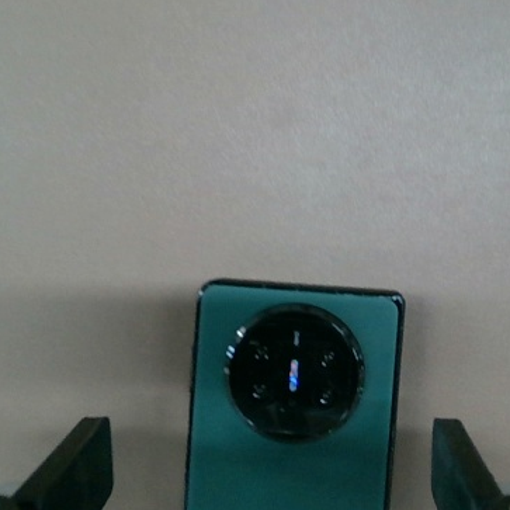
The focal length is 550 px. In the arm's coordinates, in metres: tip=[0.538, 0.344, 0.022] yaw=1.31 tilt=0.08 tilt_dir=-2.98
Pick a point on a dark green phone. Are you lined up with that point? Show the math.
Dark green phone: pixel (294, 360)
Spot straight below the gripper: (277, 410)
Error right in the picture ≈ 0.006 m
Error up in the picture ≈ 0.016 m
Picture right, in the arm's axes = (cos(yaw), sin(yaw)) = (cos(1.31), sin(1.31)) = (0.258, 0.966)
Picture up, in the arm's axes = (-sin(yaw), cos(yaw)) = (-0.966, 0.258)
Move = error right × picture right + error up × picture up = 0.006 × (0.258, 0.966) + 0.016 × (-0.966, 0.258) = (-0.014, 0.010) m
Goal = tip + move = (0.538, 0.344) + (-0.014, 0.010) = (0.524, 0.354) m
Length of the move = √((-0.014)² + 0.010²) = 0.017 m
Lined up (within 0.02 m)? 0.017 < 0.02, so yes
